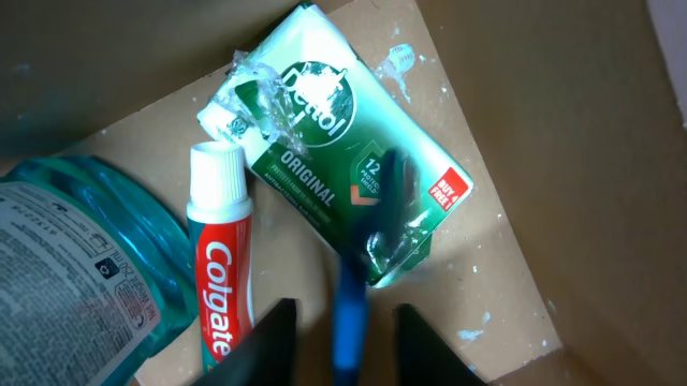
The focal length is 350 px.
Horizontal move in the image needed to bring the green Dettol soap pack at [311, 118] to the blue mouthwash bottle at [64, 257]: left.
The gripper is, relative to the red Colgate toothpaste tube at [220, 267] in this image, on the right.
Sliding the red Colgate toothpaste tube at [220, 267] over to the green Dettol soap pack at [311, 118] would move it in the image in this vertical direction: up.
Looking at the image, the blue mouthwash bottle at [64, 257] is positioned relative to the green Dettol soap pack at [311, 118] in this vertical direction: down.
